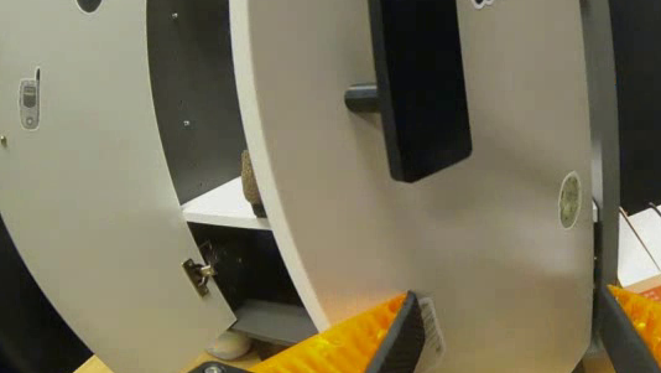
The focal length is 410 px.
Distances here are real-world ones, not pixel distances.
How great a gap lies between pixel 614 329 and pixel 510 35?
0.175 meters

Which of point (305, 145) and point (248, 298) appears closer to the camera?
point (305, 145)

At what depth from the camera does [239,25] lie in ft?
0.375

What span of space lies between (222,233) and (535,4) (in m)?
0.519

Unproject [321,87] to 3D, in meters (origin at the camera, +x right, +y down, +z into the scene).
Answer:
(-0.004, -0.037, 0.131)

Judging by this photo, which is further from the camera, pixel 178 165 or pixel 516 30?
pixel 178 165

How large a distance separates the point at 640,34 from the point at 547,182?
61.1 cm

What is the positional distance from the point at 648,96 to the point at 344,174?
2.426ft

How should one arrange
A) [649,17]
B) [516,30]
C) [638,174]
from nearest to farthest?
[516,30] → [649,17] → [638,174]

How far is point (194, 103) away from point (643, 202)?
854 millimetres

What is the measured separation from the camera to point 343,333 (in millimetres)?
133

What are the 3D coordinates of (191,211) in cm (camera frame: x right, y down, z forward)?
(-18.8, 4.4, 50.2)

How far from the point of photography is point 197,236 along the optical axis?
526 mm

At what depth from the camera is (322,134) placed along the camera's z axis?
0.443ft

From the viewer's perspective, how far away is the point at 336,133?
0.453 ft

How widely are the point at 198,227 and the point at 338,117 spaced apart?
1.467ft

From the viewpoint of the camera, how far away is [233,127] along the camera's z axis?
0.631 metres

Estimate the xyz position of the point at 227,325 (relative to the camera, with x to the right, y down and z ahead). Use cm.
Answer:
(-17.1, 22.9, 54.1)

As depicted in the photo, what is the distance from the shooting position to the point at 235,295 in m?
0.587

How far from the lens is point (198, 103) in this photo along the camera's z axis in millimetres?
557

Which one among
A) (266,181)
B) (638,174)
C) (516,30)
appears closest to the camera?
(266,181)

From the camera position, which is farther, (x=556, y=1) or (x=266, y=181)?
(x=556, y=1)

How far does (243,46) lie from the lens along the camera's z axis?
4.55 inches
